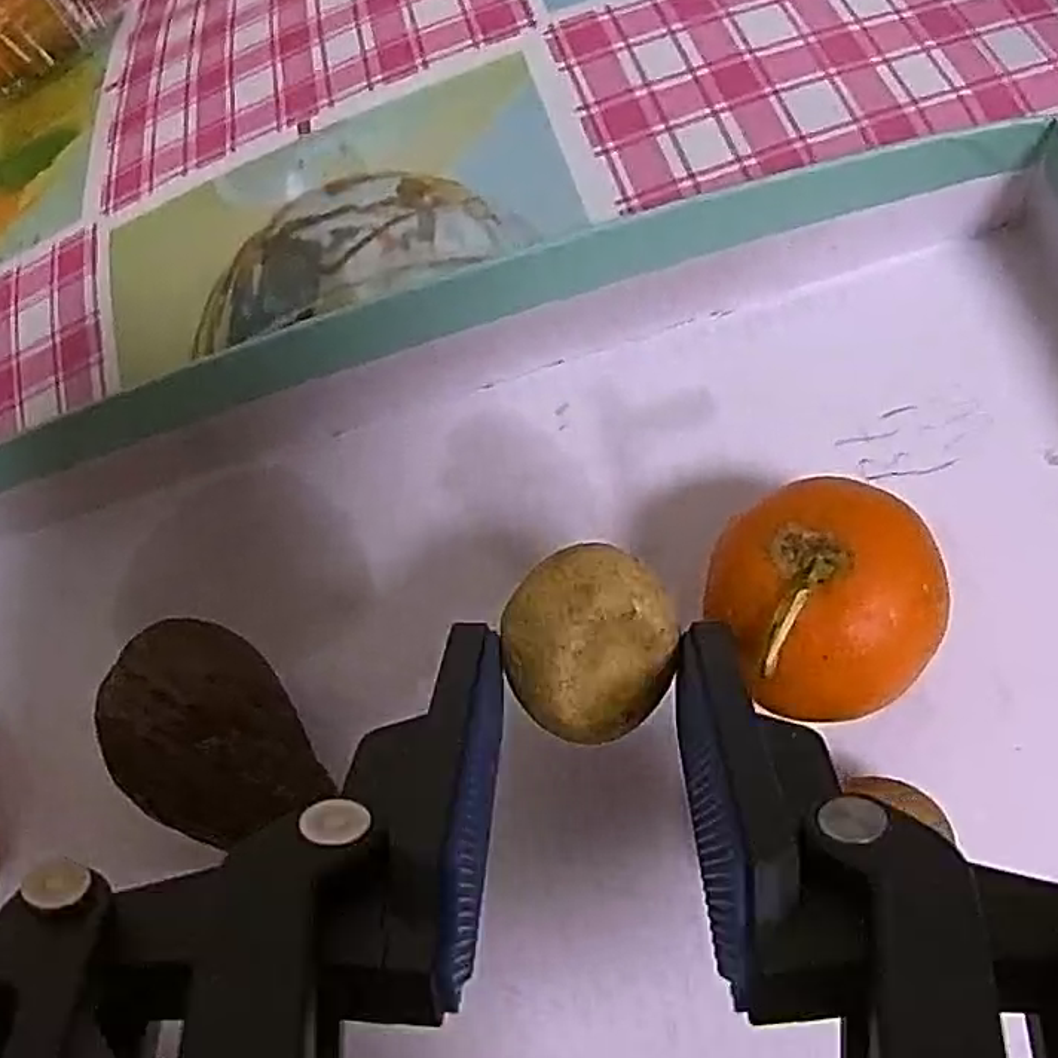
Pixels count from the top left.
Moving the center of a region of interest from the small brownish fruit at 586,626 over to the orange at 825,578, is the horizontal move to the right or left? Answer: right
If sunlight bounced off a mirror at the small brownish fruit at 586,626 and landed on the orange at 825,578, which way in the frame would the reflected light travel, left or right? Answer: right
